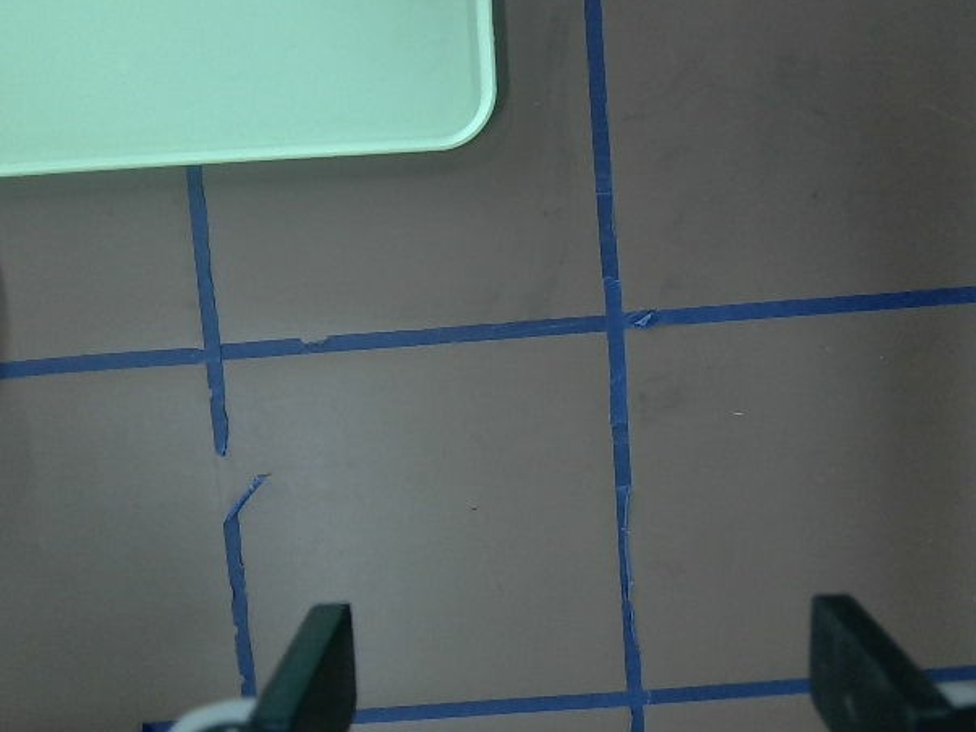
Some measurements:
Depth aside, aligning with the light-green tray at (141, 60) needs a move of 0.237 m to the left and 0.194 m up.
